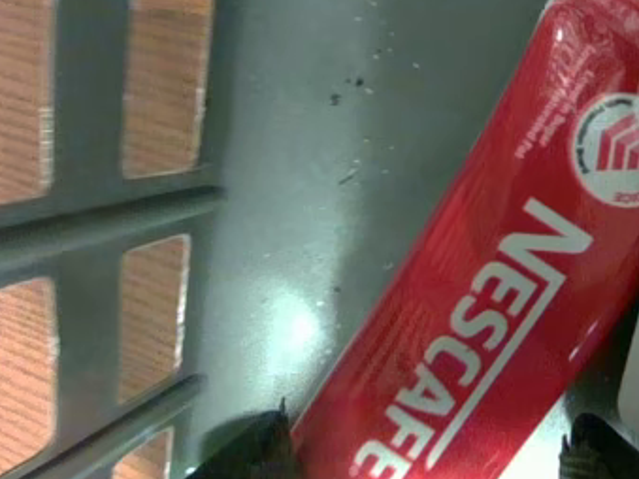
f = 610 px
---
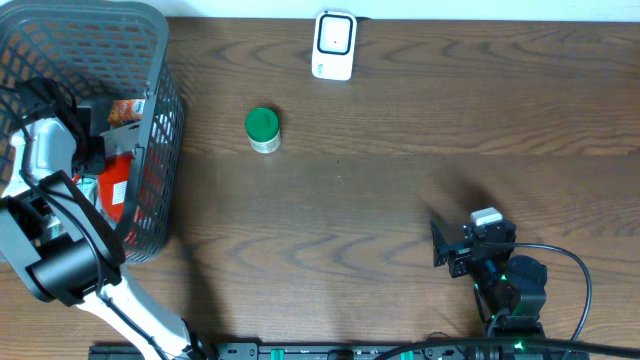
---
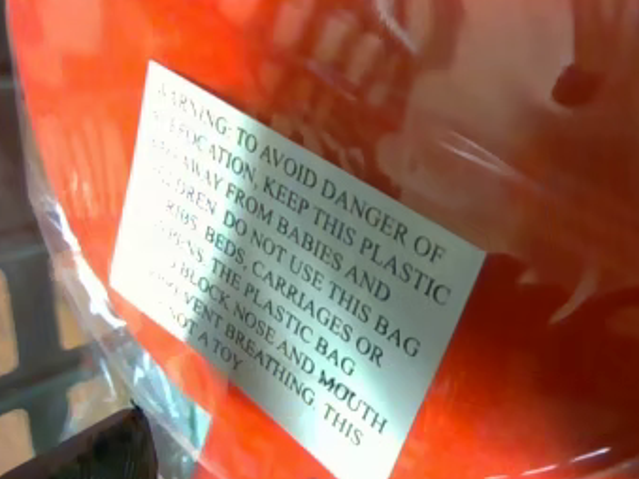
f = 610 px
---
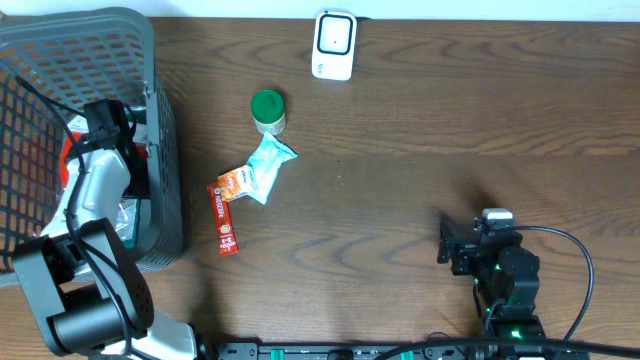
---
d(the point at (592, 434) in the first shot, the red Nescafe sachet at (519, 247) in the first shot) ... 2.8 centimeters
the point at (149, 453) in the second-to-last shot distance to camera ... 10.3 centimeters
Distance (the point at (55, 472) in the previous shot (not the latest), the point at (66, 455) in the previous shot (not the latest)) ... 0.4 centimeters
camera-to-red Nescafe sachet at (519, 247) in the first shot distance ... 7.7 centimeters
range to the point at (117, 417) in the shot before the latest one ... 9.5 centimeters
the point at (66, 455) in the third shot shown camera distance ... 8.3 centimeters
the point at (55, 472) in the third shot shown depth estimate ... 7.9 centimeters
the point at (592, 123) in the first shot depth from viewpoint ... 7.2 centimeters
